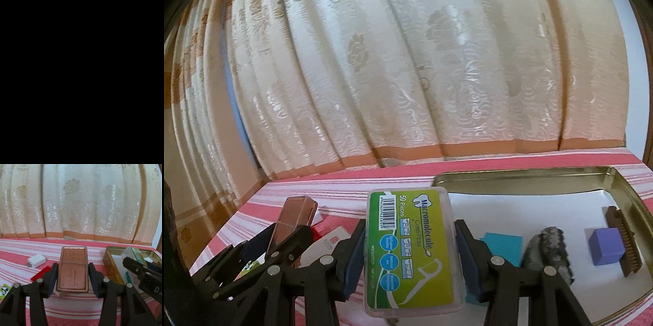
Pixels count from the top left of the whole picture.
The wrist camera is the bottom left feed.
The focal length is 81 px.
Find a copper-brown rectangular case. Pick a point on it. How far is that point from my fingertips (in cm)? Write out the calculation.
Where the fingertips would meet: at (72, 265), depth ≈ 13.1 cm
Copper-brown rectangular case: at (73, 270), depth ≈ 10.5 cm
Forward = object depth − fingertip depth = 10.5 − 13.1 = -2.6 cm
Right of the fingertips ≈ 0.1 cm
Down from the fingertips ≈ 0.0 cm
Distance = √(forward² + right² + down²) = √((-2.6)² + 0.1² + 0.0²) = 2.6 cm
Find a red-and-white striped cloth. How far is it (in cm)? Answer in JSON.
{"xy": [9, 249], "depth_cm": 28.5}
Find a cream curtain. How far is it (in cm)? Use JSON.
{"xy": [75, 200], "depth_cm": 31.9}
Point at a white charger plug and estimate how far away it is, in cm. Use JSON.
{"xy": [37, 260], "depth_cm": 21.7}
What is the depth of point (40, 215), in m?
0.336
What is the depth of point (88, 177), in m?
0.247
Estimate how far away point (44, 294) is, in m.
0.063
